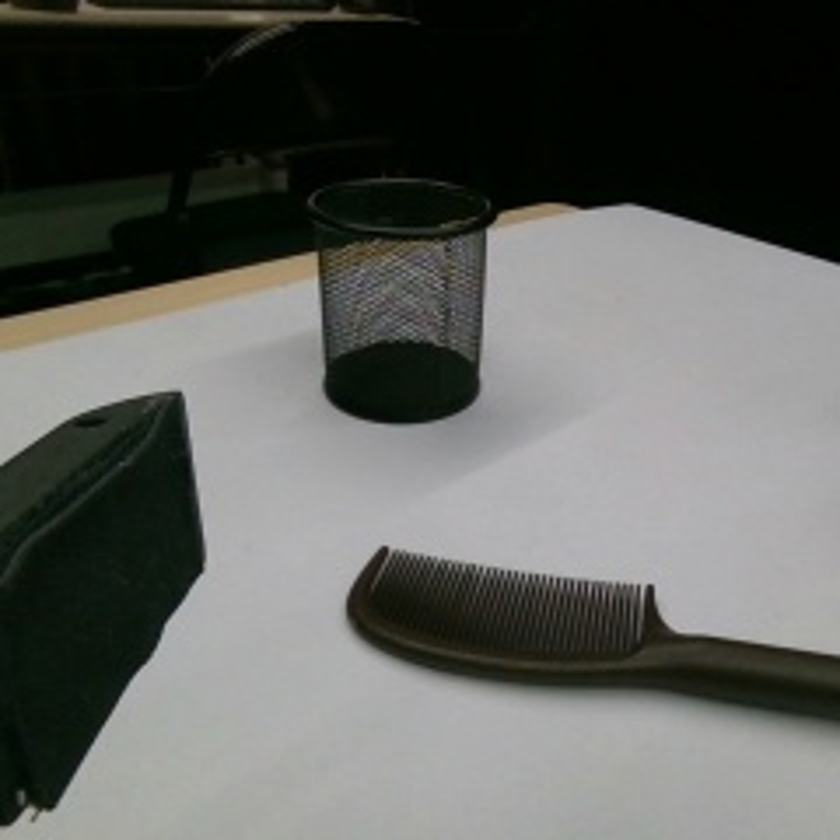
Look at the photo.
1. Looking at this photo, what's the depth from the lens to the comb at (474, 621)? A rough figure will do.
~0.26 m.
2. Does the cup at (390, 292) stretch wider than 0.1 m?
No.
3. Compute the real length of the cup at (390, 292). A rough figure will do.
~0.13 m.
